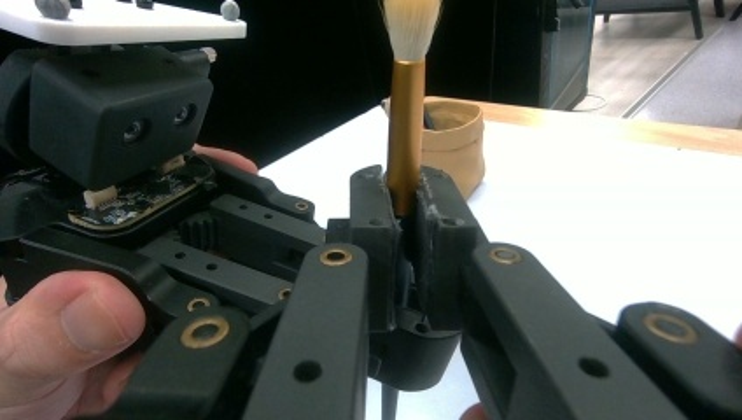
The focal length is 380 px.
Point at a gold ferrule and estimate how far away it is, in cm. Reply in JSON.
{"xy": [408, 74], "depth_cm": 8.9}
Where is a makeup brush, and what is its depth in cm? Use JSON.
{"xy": [405, 30], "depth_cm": 8.4}
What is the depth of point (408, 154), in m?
0.10
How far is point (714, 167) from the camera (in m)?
0.33
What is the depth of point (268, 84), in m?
1.10
